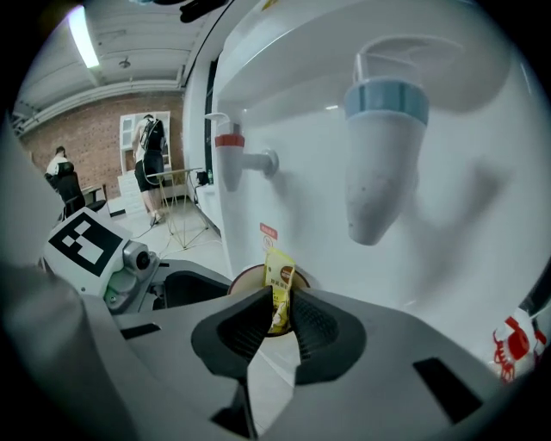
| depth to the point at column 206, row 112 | 1.7 m |
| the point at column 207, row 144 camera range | 1.9 m |
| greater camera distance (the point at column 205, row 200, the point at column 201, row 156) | the point at column 201, row 156 |
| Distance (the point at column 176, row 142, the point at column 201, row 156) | 1.3 m |
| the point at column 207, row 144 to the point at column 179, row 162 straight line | 1.3 m |
